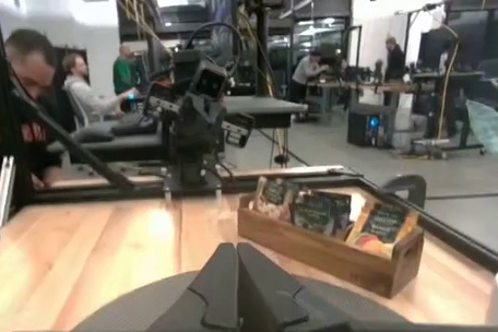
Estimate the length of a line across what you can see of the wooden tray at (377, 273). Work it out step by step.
Real size: about 24.7 cm
Opposite edges: (238, 229), (418, 265)
Apparent size = sqrt((418 - 238)^2 + (265 - 229)^2) = 184 px
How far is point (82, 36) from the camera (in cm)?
497.9
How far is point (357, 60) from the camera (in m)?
5.05
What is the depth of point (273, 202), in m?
0.52
